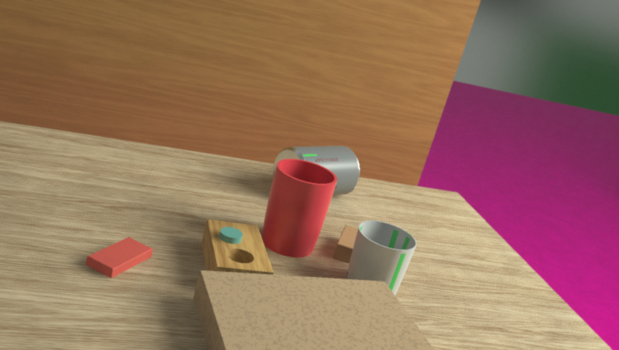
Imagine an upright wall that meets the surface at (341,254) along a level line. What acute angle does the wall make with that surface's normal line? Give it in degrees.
90

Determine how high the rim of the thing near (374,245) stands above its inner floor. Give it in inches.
2.5

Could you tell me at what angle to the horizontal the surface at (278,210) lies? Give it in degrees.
88

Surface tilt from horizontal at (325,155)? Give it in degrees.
25

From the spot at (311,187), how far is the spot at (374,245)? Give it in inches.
3.8

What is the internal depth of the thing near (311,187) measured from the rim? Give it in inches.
3.8

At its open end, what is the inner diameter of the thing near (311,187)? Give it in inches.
2.6

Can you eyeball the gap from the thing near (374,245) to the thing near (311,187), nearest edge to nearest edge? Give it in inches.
1.8

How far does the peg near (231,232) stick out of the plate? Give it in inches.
0.3

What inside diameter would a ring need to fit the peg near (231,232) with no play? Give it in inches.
1.0

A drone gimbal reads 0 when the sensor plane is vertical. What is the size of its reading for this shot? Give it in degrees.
20

